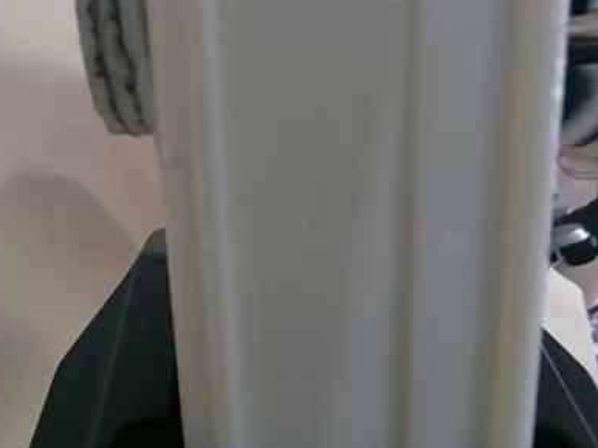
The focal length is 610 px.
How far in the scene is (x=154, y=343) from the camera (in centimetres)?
6.6

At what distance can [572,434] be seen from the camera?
6.8 cm

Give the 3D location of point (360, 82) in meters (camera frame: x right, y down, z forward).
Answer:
(0.006, -0.013, 0.058)

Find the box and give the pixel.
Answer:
(353, 210)

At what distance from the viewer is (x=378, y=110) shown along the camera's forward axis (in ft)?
0.192

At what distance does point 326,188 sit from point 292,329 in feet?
0.046

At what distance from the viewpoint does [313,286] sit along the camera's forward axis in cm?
6.0

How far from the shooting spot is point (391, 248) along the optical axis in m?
0.060

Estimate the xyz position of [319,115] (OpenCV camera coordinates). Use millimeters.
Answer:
(2, -10, 58)

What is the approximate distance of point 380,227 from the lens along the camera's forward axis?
0.196 ft

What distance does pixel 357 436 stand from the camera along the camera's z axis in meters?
0.062

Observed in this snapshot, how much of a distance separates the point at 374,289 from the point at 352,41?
0.024m

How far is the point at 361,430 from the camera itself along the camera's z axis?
6.2 cm
